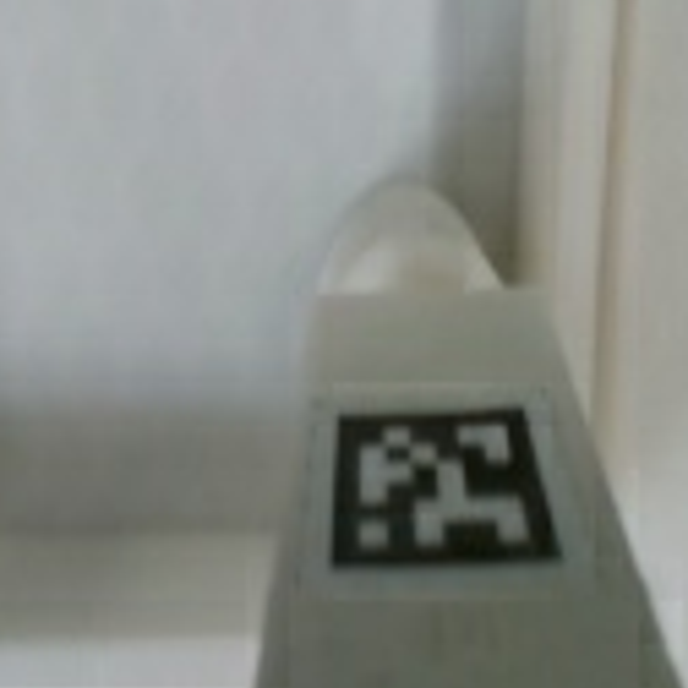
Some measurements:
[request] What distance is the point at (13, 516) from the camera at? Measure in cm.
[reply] 15.1 cm
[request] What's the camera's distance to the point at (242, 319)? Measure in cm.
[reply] 14.8 cm
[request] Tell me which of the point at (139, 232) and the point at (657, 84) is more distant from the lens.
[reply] the point at (139, 232)
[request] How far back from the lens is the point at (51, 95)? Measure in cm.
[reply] 14.2 cm
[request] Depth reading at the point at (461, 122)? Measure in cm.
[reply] 14.4 cm
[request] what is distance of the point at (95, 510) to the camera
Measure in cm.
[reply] 15.1 cm
